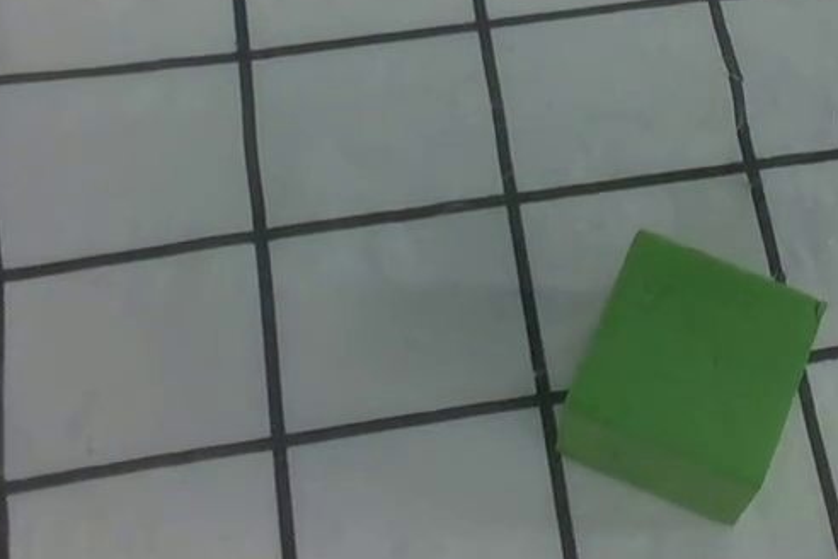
[request] How far should the jaws open to grab the green cube?
[reply] around 3.4 cm
[request] What's the distance from my viewpoint to the green cube?
[reply] around 25.4 cm
